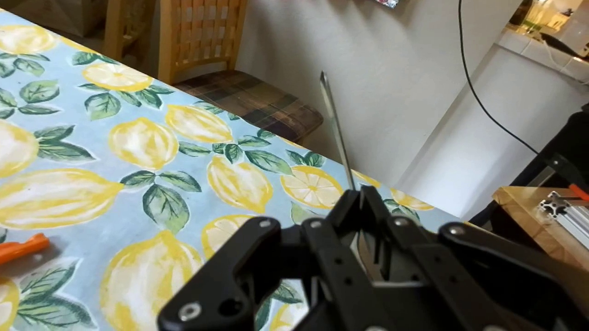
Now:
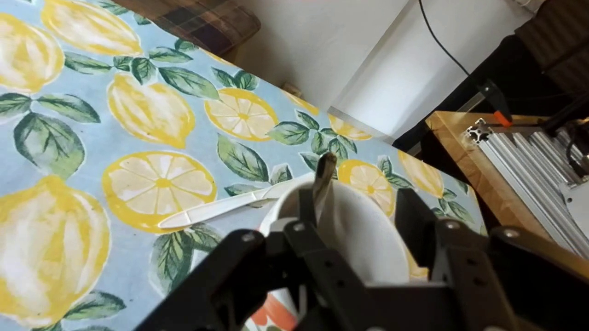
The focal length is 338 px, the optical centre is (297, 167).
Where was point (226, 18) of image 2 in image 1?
[293, 115]
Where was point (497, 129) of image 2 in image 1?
[575, 202]
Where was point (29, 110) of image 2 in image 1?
[153, 182]
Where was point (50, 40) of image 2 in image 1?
[169, 133]
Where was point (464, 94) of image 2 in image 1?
[535, 172]
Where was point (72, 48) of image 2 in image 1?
[184, 139]
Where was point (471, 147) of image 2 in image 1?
[548, 221]
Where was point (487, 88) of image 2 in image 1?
[555, 162]
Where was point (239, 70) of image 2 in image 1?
[308, 151]
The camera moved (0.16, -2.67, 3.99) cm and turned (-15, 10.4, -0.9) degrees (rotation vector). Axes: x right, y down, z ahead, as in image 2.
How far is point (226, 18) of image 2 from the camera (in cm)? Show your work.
In image 1: (293, 115)
Lens distortion: small
Without the rotation = (293, 115) rotated by (15, -10.4, 0.9) degrees = (229, 15)
Shift in x = 229 − 226 = 3 px, too small to triangulate
Depth by eye ≈ 104.4 cm
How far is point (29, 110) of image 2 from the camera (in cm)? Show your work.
In image 1: (153, 182)
Lens distortion: small
Without the rotation = (153, 182) rotated by (15, -10.4, 0.9) degrees = (69, 86)
Shift in x = 69 − 29 = 40 px
Pixels from centre = 69 − 297 = -228 px
Depth = (focal length × move right − pixels from centre × move ahead) / shift = (338 × 0.16 − (-228) × 3.99) / 40 = (54.08 − (-909.72)) / 40 = 963.8 / 40 = 24.1 cm
